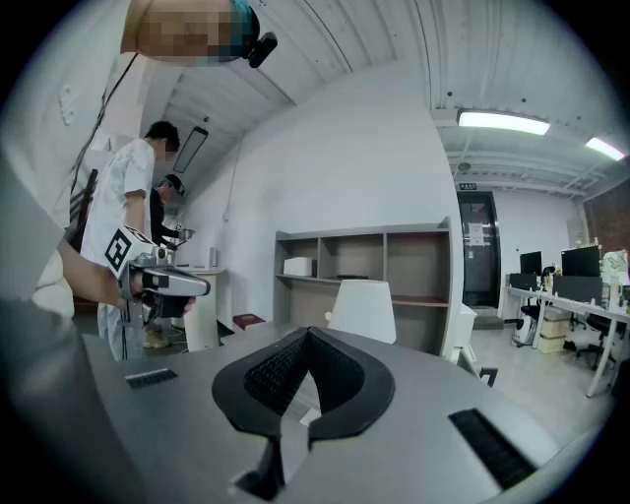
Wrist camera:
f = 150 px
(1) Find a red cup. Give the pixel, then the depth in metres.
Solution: Red cup not visible
(2) When you look at this picture and think about how far things are from the camera, which would you say is nearer, the spot at x=329, y=246 or the lamp located at x=362, y=310?
Solution: lamp located at x=362, y=310
(3) How far from the camera would you say the spot at x=260, y=331 is, in metres?
Solution: 0.800
(4) Say the depth of the spot at x=452, y=246. Give it in metres.
Solution: 0.456
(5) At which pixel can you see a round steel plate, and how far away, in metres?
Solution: Round steel plate not visible
